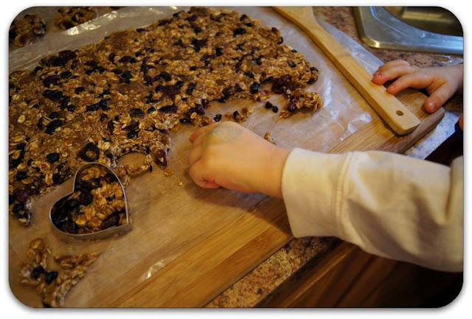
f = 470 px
The heart-shaped granola cutout is at a depth of 38.2 centimeters.
The z-distance from the camera to the wooden cutting board is 38.1 centimeters.
The distance from the camera to the surface at (13, 128) exceeds that to the heart-shaped cookie cutter at (99, 233) by 5.9 centimeters.
The surface at (261, 214) sits 39.0 centimeters from the camera.
The surface at (48, 239) is at a depth of 37.6 centimeters.
The range from the camera to the surface at (192, 219) is 38.9 centimeters.
